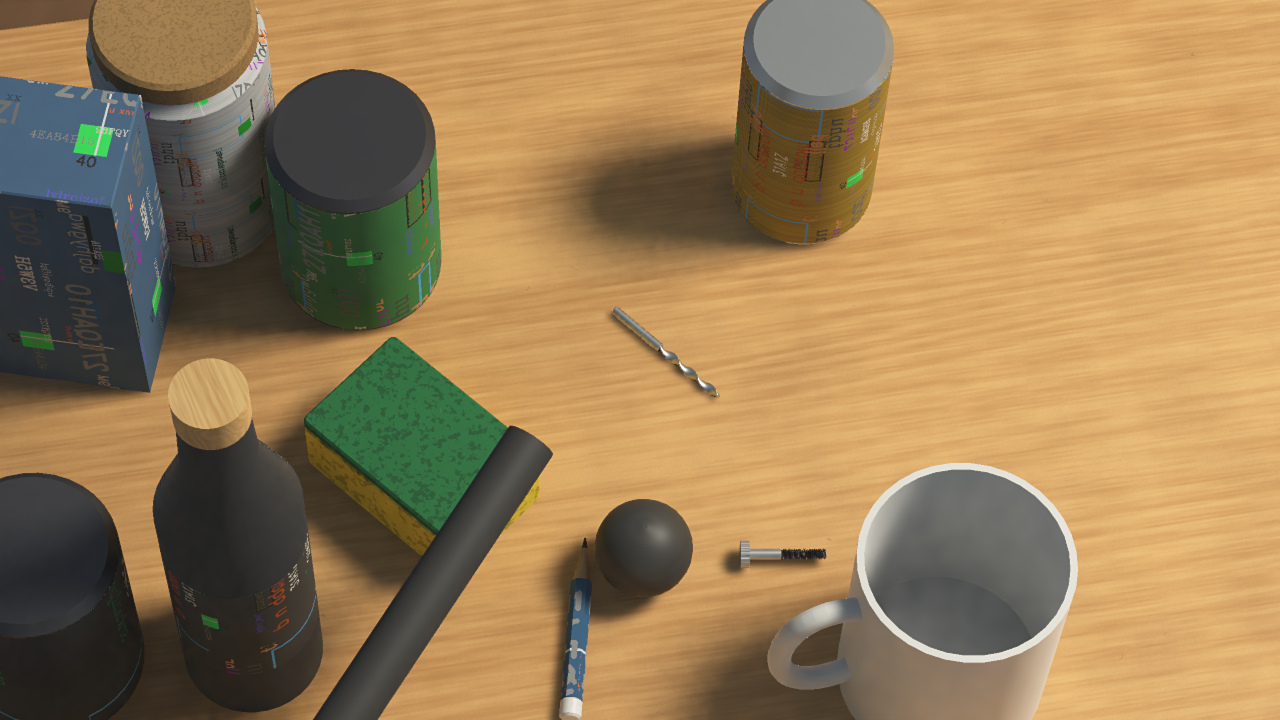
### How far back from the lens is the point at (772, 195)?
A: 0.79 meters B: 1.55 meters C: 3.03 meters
B: 1.55 meters

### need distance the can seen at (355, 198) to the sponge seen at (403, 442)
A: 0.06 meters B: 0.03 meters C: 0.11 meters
C: 0.11 meters

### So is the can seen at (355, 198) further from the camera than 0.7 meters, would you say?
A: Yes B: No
A: Yes

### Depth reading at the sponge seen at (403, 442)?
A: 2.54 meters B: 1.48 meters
B: 1.48 meters

